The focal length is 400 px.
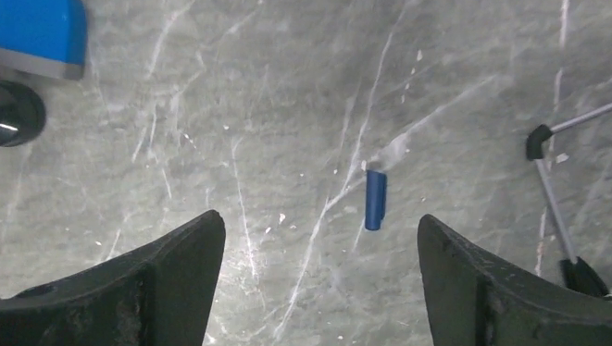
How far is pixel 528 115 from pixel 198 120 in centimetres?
22.6

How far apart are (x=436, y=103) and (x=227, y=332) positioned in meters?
0.222

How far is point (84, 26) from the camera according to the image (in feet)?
0.836

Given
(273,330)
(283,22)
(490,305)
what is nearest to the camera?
(490,305)

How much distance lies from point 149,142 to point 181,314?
186 mm

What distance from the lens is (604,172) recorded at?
0.275 meters

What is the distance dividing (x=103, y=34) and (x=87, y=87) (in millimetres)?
35

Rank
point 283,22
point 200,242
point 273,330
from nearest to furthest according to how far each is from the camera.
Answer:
point 200,242, point 283,22, point 273,330

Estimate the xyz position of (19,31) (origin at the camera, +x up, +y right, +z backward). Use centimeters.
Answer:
(8.1, -16.3, -23.9)

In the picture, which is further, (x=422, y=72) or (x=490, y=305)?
(x=422, y=72)

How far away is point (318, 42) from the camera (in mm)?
260

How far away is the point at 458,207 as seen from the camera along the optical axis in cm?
27.9

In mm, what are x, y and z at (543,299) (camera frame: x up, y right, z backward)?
(-23, 43, -68)

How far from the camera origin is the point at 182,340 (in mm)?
111

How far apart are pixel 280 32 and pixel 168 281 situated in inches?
7.80

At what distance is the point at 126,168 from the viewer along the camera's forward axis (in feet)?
0.903

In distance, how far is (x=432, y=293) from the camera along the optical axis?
12.1cm

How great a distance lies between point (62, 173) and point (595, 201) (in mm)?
376

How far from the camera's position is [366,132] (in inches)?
10.64

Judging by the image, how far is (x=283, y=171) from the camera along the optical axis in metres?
0.275

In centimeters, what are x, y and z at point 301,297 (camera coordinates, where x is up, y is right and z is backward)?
(-9.0, -0.3, -29.1)

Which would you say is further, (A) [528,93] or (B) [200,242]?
(A) [528,93]

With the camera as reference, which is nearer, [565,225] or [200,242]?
[200,242]
